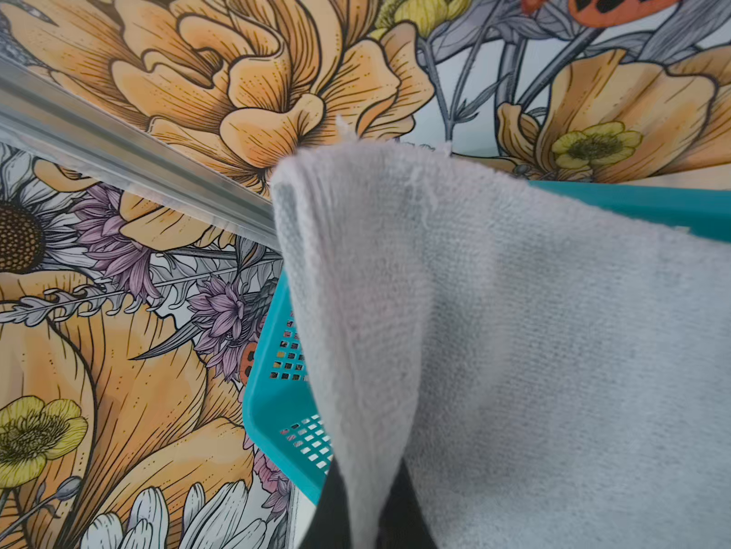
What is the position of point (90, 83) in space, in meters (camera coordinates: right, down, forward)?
(-0.210, -0.136, 0.231)

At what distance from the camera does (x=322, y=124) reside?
25.5 centimetres

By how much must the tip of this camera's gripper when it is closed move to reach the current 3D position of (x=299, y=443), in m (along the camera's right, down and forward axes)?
(-0.063, 0.102, 0.203)

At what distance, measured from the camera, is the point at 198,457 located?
0.343 m

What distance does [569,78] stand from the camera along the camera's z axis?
7.59 inches

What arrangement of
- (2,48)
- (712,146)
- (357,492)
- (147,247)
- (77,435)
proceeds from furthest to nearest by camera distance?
(147,247)
(77,435)
(712,146)
(2,48)
(357,492)

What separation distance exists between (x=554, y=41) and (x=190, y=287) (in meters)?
0.374

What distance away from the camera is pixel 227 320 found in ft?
1.239

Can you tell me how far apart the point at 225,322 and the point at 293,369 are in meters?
0.103

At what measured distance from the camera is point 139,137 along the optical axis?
27.9cm

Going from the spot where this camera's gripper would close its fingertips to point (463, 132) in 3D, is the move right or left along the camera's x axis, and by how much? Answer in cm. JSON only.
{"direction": "right", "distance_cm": 8.1}

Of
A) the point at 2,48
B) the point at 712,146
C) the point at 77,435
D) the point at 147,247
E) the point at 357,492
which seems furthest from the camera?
the point at 147,247

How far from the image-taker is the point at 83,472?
0.264m

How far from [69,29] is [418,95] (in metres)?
0.228

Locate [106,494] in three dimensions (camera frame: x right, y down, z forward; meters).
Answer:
(-0.227, 0.180, 0.276)

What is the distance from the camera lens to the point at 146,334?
1.005 feet

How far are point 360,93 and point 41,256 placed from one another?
27.8 cm

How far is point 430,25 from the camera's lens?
170mm

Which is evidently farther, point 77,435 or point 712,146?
point 77,435

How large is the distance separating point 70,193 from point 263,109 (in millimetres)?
181

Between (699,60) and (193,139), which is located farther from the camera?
(193,139)

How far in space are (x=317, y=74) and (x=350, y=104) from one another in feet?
0.107

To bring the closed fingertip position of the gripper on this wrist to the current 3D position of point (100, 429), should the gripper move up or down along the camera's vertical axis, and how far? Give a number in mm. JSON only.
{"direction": "down", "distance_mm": 78}

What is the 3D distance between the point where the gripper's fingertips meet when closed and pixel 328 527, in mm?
36

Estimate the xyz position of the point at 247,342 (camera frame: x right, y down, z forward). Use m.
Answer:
(-0.151, 0.081, 0.399)

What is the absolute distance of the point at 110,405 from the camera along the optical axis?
281 millimetres

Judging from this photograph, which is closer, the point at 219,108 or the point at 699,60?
the point at 699,60
